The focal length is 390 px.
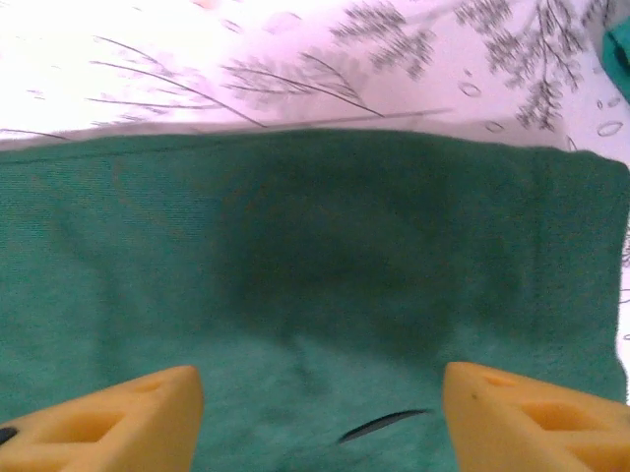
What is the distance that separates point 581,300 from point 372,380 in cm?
7.3

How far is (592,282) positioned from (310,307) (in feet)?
0.301

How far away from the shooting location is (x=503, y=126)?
0.433ft

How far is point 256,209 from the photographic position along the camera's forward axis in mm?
128

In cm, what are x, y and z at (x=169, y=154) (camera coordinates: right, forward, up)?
(-5.1, 13.1, 2.8)

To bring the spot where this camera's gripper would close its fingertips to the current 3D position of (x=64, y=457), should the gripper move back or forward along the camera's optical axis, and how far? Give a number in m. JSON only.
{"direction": "back", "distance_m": 0.036}

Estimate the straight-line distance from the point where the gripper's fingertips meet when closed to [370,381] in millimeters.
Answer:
35

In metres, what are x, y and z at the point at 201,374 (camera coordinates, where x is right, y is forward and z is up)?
(-0.038, 0.126, -0.046)

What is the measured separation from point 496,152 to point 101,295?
13.9 cm

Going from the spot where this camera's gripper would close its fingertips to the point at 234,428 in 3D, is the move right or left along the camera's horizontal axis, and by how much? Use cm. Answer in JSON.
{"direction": "left", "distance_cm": 2.9}

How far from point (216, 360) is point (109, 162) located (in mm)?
77

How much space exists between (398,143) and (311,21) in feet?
0.176

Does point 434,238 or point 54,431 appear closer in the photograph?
point 54,431

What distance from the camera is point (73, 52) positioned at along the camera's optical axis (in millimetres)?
134

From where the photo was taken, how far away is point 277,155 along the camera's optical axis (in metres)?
0.127

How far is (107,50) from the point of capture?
0.134m

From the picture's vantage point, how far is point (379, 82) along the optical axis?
133mm

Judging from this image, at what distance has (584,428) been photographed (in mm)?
66

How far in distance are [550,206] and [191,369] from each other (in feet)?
0.374

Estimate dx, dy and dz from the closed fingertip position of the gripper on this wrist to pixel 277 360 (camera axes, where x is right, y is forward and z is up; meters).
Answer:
(-0.014, 0.030, -0.005)

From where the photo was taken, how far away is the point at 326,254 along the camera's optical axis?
0.409 ft

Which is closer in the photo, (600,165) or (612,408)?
(612,408)

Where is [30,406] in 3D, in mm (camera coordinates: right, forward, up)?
(-98, 130, -58)

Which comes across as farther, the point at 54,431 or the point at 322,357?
the point at 322,357

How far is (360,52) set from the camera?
13.3cm
